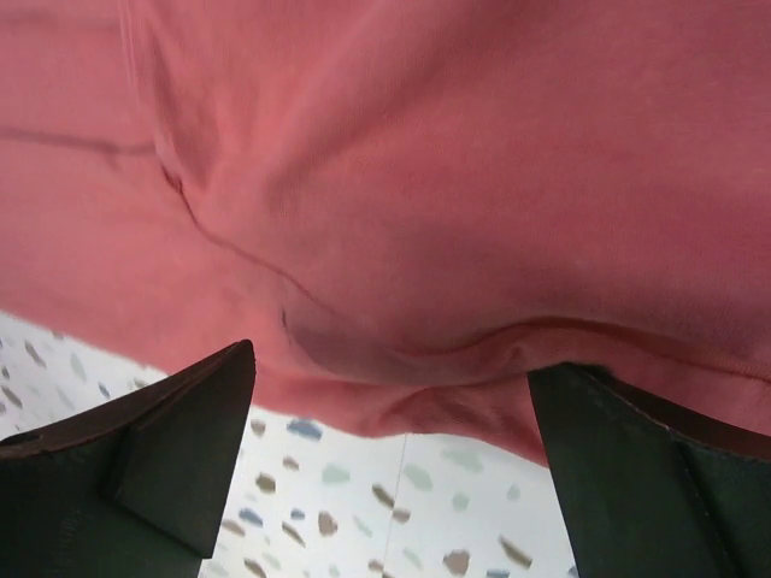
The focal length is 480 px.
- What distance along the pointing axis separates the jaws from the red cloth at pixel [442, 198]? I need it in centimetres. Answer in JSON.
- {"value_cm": 2.8}
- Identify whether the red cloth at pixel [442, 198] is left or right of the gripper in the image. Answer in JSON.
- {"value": "right"}
